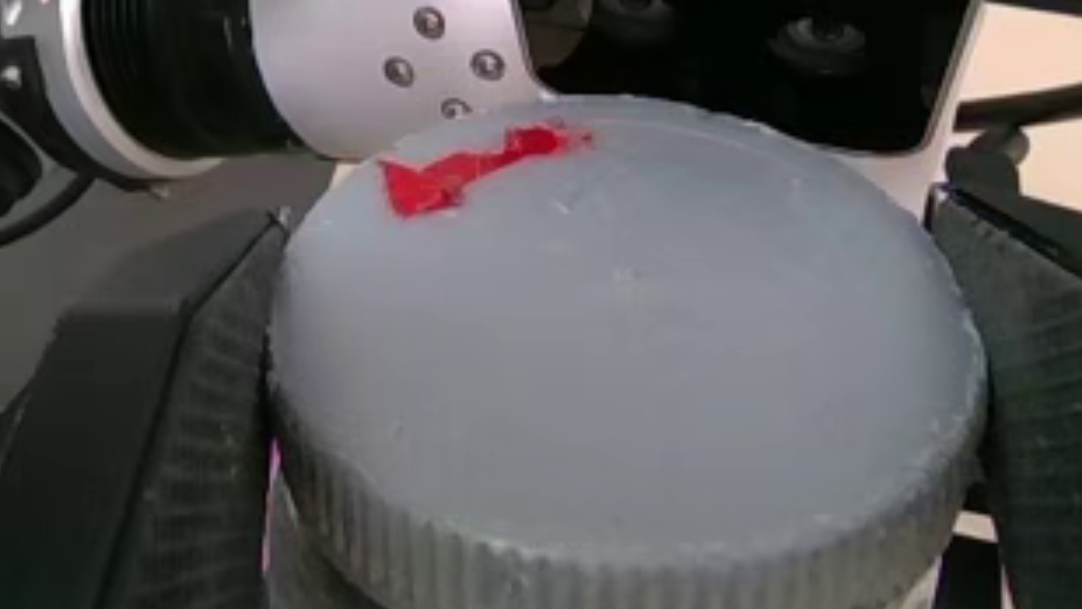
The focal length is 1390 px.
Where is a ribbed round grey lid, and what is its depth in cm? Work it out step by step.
Position in the image: (625, 369)
Endpoints: (278, 386), (982, 386)
Size in the image = 982 - 278 = 704 px
Real size ≈ 4.4 cm
Depth = focal length × real size / size in the image = 1390 × 4.4 / 704 = 8.7 cm
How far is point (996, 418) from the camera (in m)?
0.09
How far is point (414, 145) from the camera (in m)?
0.11
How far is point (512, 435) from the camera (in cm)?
8.2
